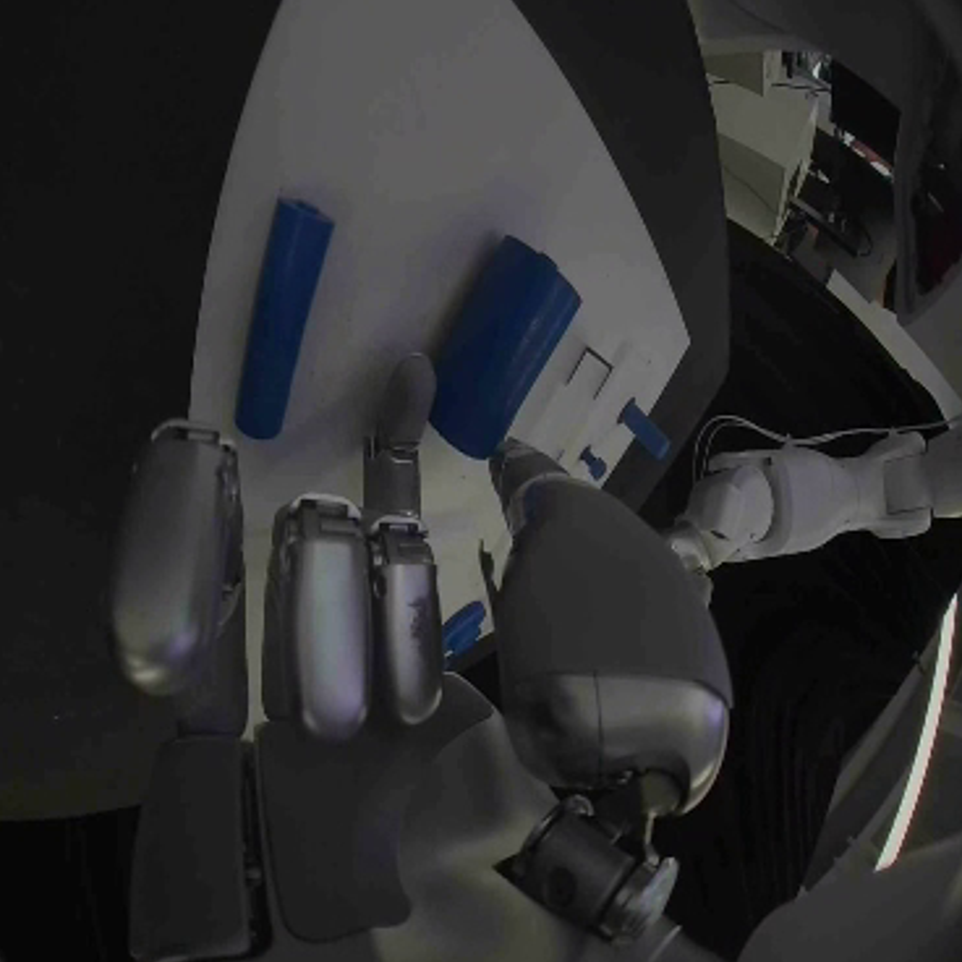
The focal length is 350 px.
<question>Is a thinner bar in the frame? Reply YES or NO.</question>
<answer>YES.</answer>
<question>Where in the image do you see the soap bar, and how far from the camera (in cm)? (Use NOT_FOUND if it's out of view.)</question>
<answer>NOT_FOUND</answer>
